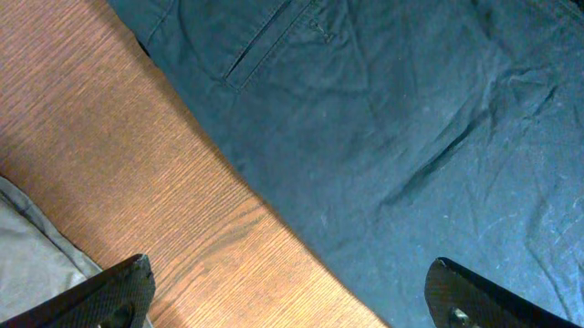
* **the spot at (569, 164) depth (inches):** 10
* **the spot at (384, 239) depth (inches):** 10
* **which nearer the spot at (278, 292) or the spot at (308, 58):** spot at (308, 58)
* **the spot at (409, 303) vs the spot at (21, 39) nearer:** spot at (21, 39)
